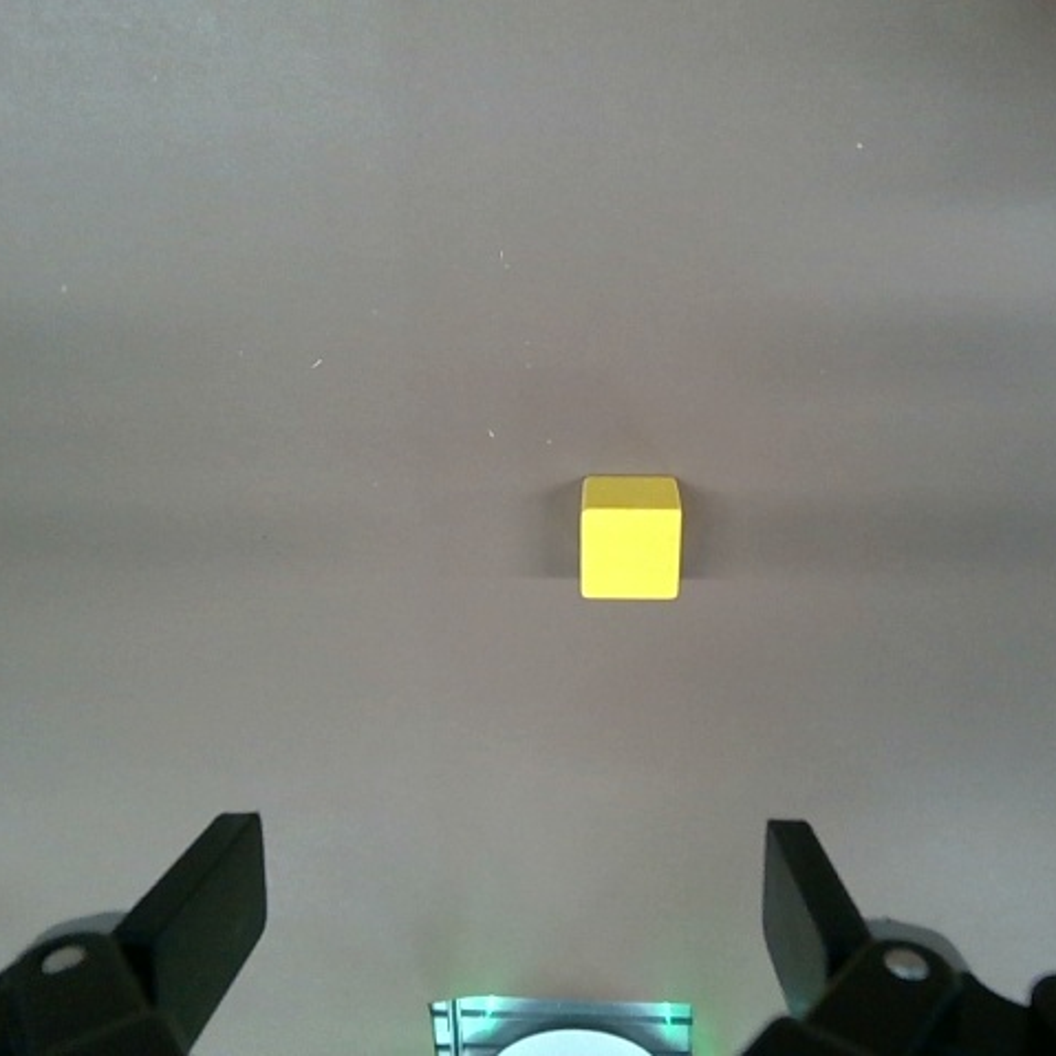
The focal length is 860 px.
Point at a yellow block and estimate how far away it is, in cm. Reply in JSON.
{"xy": [629, 528], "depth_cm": 41.7}
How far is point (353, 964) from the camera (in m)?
0.613
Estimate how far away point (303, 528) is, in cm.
47.6
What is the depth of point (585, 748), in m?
0.530
